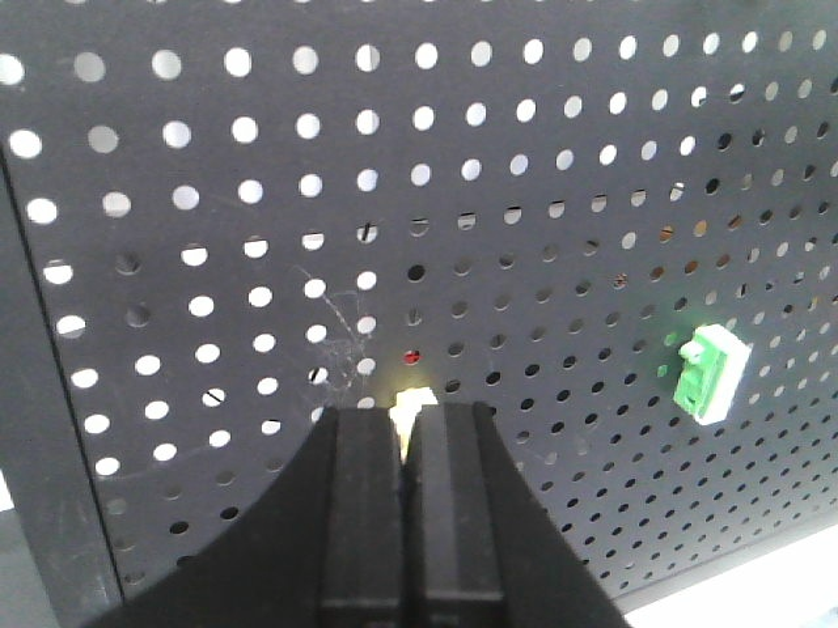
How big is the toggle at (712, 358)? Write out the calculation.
Physical span ≈ 3.8 cm
Edges: (692, 416), (724, 327)
Apparent span = √((724 - 692)² + (416 - 327)²) = 95 px
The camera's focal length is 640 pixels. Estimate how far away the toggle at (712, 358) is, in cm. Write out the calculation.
Depth = focal length × physical span / apparent span = 640 × 3.8 / 95 = 25.6 cm
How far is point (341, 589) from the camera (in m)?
0.068
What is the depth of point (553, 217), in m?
0.203
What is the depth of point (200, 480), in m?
0.201
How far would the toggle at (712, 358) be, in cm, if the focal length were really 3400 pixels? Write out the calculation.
Depth = focal length × physical span / apparent span = 3400 × 3.8 / 95 = 136.0 cm
